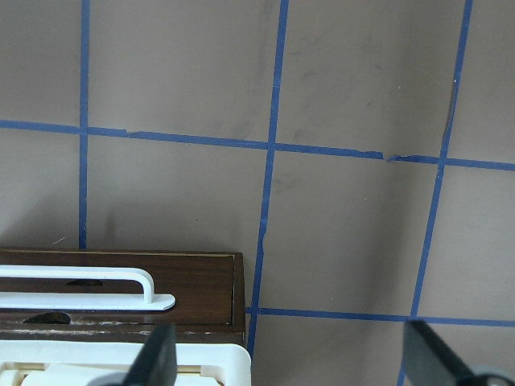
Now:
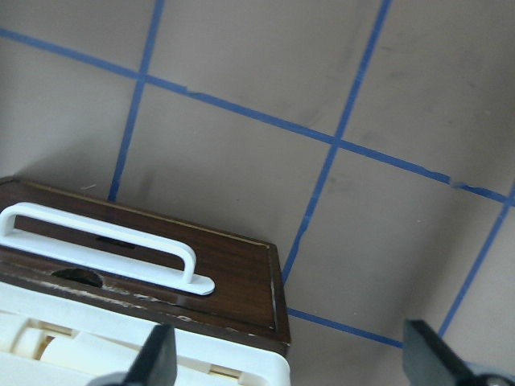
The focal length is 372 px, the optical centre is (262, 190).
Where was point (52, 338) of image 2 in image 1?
[26, 375]
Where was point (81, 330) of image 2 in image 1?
[52, 362]
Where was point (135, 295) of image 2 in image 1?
[100, 323]
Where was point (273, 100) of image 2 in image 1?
[205, 123]
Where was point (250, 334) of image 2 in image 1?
[207, 333]
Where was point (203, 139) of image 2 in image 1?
[151, 172]
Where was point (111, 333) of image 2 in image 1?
[79, 359]
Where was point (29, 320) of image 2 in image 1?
[4, 364]
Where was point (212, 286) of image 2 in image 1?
[173, 301]
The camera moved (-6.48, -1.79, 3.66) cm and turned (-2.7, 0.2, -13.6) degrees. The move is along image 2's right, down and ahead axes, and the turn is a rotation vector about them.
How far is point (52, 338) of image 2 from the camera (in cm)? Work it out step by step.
In image 1: (26, 375)
Lens distortion: small
Without the rotation = (26, 375) rotated by (2.7, -0.2, 13.6) degrees = (-6, 295)
Disparity in x = -6 − 52 = -58 px
Pixels from centre = -6 − 262 = -268 px
Depth = (focal length × move right − pixels from centre × move ahead) ÷ disparity = (372 × (-6.48) − (-268) × 3.66) ÷ (-58) = (-2410.56 − (-980.88)) ÷ (-58) = -1429.68 ÷ (-58) = 24.6 cm
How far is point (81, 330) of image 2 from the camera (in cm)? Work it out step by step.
In image 1: (52, 362)
Lens distortion: small
Without the rotation = (52, 362) rotated by (2.7, -0.2, 13.6) degrees = (22, 289)
Disparity in x = 22 − 81 = -59 px
Pixels from centre = 22 − 262 = -240 px
Depth = (focal length × move right − pixels from centre × move ahead) ÷ disparity = (372 × (-6.48) − (-240) × 3.66) ÷ (-59) = (-2410.56 − (-878.4)) ÷ (-59) = -1532.16 ÷ (-59) = 26.0 cm
